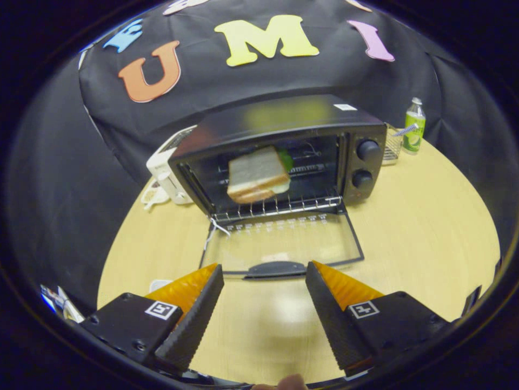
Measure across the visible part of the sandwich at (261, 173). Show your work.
True span ≈ 10.2 cm
Edges: (228, 187), (285, 165)
Apparent span = √((285 - 228)² + (187 - 165)²) = 61 px
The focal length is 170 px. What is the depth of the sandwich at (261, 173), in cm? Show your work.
Depth = focal length × true span / apparent span = 170 × 10.2 / 61 = 28.4 cm
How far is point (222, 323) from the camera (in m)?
0.19
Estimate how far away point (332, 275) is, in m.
0.11
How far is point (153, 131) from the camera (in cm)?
55.9
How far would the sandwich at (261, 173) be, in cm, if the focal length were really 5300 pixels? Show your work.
Depth = focal length × true span / apparent span = 5300 × 10.2 / 61 = 886.2 cm
